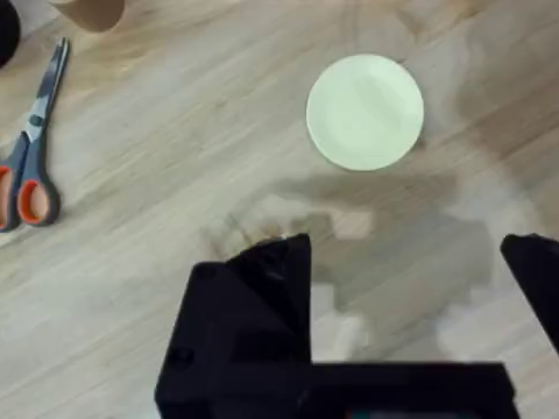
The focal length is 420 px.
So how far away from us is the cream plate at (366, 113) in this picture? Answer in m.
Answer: 0.416 m
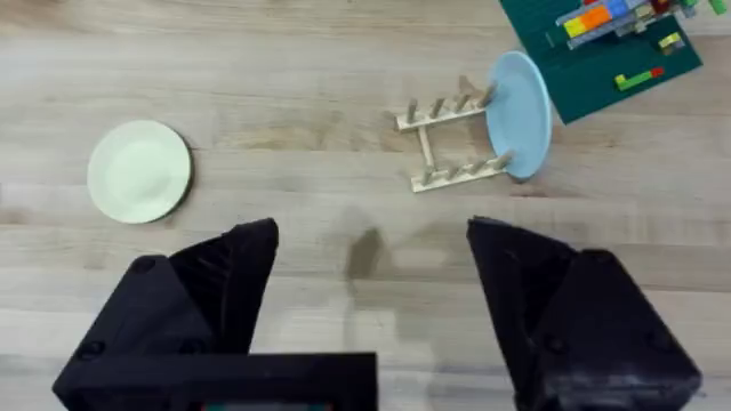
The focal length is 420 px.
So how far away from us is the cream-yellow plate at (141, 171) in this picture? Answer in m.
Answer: 0.457 m
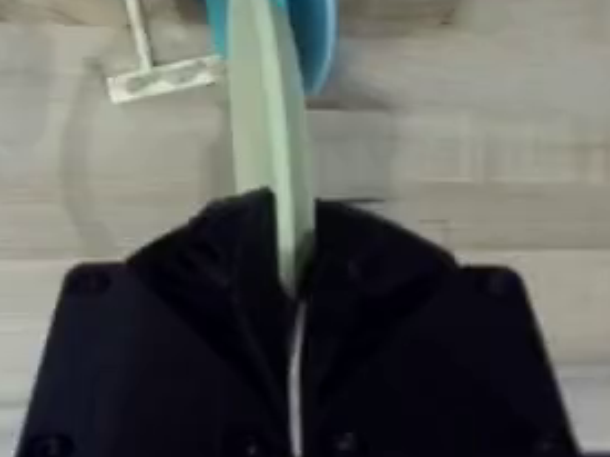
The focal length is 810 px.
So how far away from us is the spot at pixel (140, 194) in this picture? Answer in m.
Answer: 0.483 m
